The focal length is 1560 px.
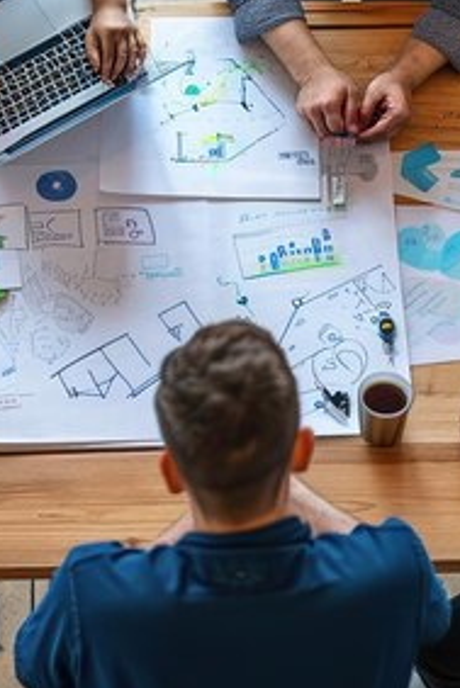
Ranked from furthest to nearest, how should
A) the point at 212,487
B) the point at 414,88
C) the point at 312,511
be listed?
the point at 414,88, the point at 312,511, the point at 212,487

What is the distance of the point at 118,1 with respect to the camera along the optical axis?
2346 millimetres

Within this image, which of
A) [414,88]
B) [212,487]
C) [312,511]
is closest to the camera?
[212,487]

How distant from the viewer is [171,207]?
2179mm

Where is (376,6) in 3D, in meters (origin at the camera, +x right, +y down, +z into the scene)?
(0.22, -0.52, 2.37)

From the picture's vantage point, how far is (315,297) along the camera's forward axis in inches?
82.9

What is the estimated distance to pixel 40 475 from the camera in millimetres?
1982

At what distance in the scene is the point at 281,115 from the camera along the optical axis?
2.27m

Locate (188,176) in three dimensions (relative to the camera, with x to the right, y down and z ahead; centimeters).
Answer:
(-6, -24, 220)

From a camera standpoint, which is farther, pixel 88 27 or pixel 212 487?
pixel 88 27

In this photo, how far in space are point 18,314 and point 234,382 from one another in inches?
22.9

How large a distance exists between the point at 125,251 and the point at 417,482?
51 cm

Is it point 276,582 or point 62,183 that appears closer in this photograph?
point 276,582

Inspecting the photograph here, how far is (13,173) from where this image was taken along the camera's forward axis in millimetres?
2197

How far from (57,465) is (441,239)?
0.61m

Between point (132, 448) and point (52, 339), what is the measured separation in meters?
0.19

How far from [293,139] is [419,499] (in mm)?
577

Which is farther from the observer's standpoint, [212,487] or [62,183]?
[62,183]

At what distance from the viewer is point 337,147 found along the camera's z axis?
2.23 m

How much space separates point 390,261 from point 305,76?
1.06ft

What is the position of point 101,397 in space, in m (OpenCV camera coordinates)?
(-0.17, 0.07, 2.03)

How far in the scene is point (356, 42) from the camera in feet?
7.63

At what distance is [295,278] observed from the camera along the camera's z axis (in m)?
2.12
